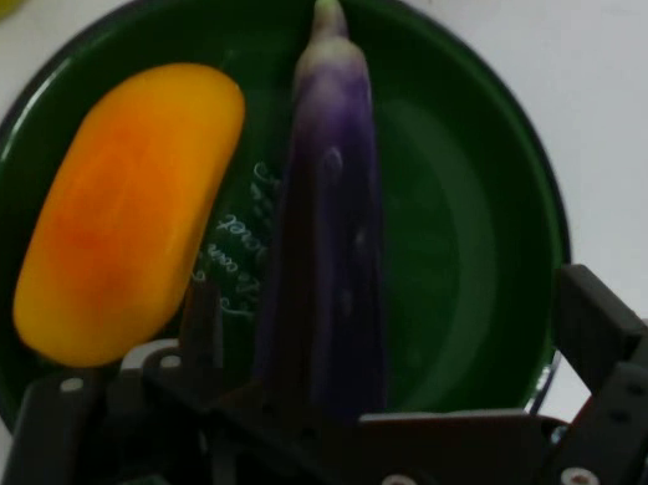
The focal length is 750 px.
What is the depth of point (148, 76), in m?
0.282
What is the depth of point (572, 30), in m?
0.322
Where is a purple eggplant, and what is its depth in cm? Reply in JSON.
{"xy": [319, 345], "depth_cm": 25.4}
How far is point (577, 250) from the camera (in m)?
0.305
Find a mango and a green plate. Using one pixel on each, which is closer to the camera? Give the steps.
Mango: pixel (117, 236), depth ≈ 25.8 cm
Green plate: pixel (476, 243), depth ≈ 29.9 cm
Depths: 25.8 < 29.9
Closer to the camera: mango
